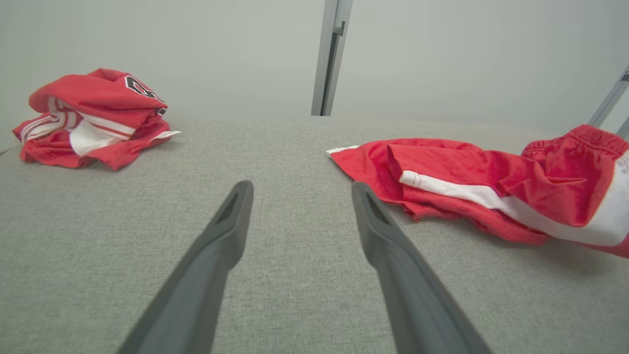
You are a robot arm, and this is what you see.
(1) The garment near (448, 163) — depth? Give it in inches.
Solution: 10.9 inches
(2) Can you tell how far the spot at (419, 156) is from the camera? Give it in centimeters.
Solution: 28.2 centimeters
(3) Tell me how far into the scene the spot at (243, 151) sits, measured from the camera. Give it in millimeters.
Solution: 327 millimeters
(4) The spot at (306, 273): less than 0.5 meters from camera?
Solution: yes
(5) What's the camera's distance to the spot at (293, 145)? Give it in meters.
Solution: 0.355 meters
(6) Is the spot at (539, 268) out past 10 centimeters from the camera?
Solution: yes
